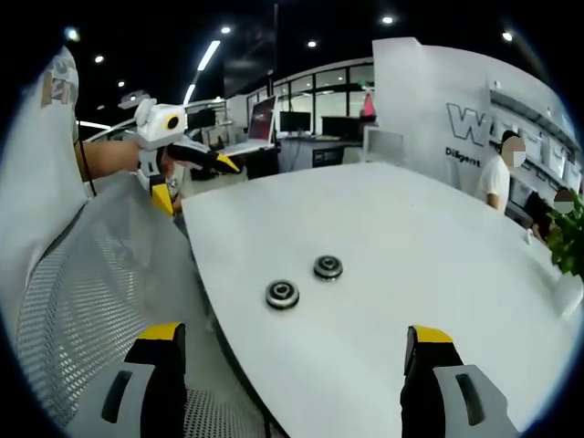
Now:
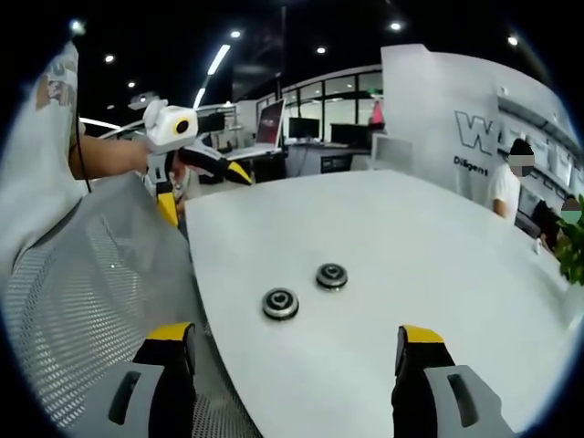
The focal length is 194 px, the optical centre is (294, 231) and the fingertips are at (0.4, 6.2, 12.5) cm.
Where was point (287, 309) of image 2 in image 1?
[289, 299]
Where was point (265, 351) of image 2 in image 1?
[271, 339]
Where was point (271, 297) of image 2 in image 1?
[274, 289]
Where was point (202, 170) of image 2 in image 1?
[191, 163]
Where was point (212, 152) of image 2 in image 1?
[200, 146]
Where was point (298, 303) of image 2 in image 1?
[299, 293]
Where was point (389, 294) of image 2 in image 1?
[383, 284]
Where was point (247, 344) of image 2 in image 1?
[254, 333]
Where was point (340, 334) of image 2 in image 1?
[339, 322]
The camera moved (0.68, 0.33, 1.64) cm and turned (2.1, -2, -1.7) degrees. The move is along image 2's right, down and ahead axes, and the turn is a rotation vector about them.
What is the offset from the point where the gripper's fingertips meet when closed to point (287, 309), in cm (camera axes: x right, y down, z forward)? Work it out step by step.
Match in image 1: (289, 299)
Lens distortion: small
With the camera's turn undone = (289, 299) rotated by (-2.1, 2, 1.7) degrees = (294, 307)
Shift in x = 294 - 287 = 7 px, too small to triangulate
Depth by eye ≈ 20.0 cm
Right of the camera ≈ -0.8 cm
Down from the camera ≈ 8.6 cm
From the fingertips = (right, down, depth) - fingertips = (-0.8, 8.6, 20.0) - (0.4, 6.2, 12.5) = (-1.2, 2.4, 7.5) cm
If I closed now, would that point be between the fingertips? no
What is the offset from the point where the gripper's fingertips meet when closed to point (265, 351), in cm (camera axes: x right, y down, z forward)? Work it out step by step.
Match in image 1: (271, 339)
Lens distortion: too large to triangulate
Depth by eye ≈ 17.1 cm
Right of the camera ≈ -2.9 cm
Down from the camera ≈ 12.4 cm
From the fingertips = (right, down, depth) - fingertips = (-2.9, 12.4, 17.1) - (0.4, 6.2, 12.5) = (-3.3, 6.2, 4.6) cm
If I closed now, would that point be between the fingertips? no
